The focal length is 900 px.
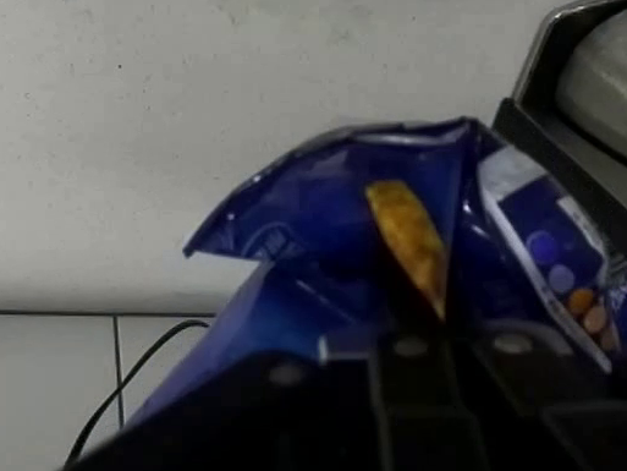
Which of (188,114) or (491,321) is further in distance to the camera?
(188,114)

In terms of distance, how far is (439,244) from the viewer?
15.7cm

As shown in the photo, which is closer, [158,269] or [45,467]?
[45,467]

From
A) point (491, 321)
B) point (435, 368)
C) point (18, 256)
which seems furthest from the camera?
point (18, 256)

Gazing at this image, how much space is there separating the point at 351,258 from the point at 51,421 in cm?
64.8

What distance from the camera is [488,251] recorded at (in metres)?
0.158

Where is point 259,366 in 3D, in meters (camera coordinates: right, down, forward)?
(-0.007, 0.017, 0.120)

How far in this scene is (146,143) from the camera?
74.2 centimetres

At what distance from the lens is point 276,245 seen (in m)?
0.166

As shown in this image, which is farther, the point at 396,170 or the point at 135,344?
the point at 135,344

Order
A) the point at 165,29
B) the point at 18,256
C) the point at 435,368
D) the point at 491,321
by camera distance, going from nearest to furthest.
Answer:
the point at 435,368 → the point at 491,321 → the point at 165,29 → the point at 18,256

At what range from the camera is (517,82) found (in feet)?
2.525

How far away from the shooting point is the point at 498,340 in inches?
5.17

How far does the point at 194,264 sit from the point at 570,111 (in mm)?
355

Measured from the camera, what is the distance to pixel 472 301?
14.8cm

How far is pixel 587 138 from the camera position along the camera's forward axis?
71.9 centimetres

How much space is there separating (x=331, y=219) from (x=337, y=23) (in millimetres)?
570

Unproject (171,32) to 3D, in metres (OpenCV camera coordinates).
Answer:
(-0.111, -0.158, 0.687)

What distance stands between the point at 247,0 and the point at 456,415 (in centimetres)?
61.7

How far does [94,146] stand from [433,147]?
606 mm

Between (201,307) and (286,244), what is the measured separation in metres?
0.714

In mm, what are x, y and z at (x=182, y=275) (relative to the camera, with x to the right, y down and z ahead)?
(-124, 38, 839)

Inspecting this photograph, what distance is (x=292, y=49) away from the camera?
0.715 m
